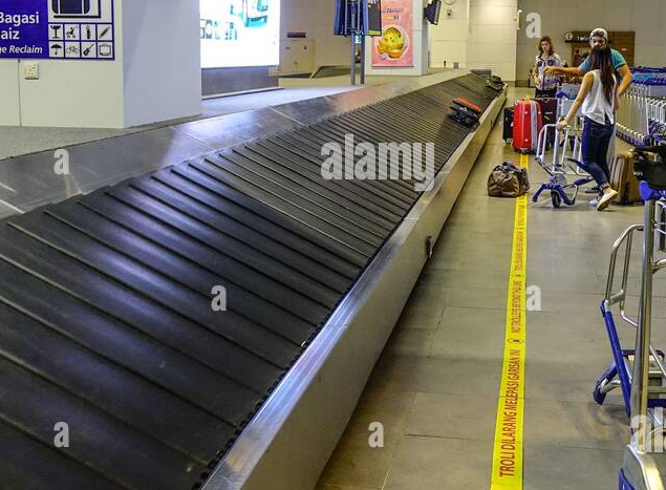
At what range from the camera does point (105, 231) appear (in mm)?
3576

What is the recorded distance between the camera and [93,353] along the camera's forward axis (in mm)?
2714

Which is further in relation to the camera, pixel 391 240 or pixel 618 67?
pixel 618 67

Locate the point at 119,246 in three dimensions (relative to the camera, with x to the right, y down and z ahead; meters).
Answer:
(-0.82, 0.00, 3.52)

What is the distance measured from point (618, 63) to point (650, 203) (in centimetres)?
674

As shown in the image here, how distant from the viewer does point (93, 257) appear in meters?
3.31

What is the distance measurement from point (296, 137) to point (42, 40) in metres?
2.00

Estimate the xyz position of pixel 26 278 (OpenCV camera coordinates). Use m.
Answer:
(-0.96, 0.10, 2.90)

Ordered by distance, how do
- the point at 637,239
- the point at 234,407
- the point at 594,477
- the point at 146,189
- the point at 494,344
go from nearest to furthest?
the point at 234,407 → the point at 594,477 → the point at 146,189 → the point at 494,344 → the point at 637,239

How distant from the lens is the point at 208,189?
4.72 metres

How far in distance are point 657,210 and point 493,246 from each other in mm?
4922

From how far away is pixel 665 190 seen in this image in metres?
3.00

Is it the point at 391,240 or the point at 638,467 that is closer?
the point at 638,467

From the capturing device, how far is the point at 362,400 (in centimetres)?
433

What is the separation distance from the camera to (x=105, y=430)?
2.39 meters

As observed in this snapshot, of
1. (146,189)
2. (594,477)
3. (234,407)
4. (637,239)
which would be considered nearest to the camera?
(234,407)

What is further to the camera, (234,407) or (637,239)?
(637,239)

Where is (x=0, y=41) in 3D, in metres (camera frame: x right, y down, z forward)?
(-2.48, -1.52, 6.83)

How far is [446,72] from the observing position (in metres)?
25.8

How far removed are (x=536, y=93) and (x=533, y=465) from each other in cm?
1206

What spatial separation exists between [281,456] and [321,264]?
192 cm

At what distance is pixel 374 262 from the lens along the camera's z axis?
5.02 meters

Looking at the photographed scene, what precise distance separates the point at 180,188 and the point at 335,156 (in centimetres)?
286
